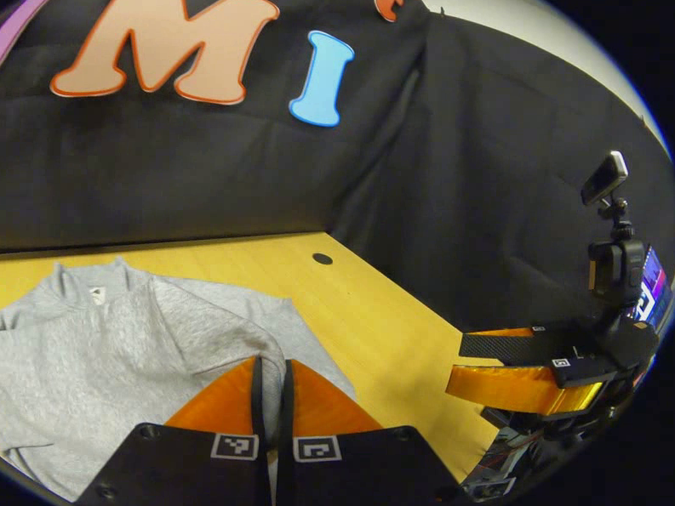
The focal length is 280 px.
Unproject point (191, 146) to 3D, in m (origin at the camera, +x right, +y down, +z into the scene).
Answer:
(-0.245, -0.214, 0.390)

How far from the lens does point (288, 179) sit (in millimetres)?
586

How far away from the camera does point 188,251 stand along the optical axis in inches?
19.35

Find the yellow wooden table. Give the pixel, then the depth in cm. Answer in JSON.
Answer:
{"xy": [389, 321], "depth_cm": 51.2}

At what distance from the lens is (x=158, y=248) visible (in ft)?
1.50

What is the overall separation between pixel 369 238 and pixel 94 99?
81.2 centimetres

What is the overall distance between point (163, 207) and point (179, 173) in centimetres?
8.0

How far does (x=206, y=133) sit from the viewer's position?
15.53 inches

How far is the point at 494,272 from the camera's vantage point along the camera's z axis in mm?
668

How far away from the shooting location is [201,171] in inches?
17.14

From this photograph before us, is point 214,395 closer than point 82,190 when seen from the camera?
Yes

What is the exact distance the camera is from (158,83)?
0.27 metres

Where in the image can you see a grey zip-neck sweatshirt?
(92,364)

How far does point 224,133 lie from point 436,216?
0.56m

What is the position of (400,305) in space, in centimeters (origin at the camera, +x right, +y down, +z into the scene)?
(14.2, 13.0, 58.1)

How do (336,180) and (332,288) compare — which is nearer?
(332,288)

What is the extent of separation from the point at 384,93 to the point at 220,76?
0.48 m

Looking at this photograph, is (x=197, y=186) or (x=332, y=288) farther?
(x=332, y=288)

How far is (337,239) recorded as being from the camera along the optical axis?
2.779 ft
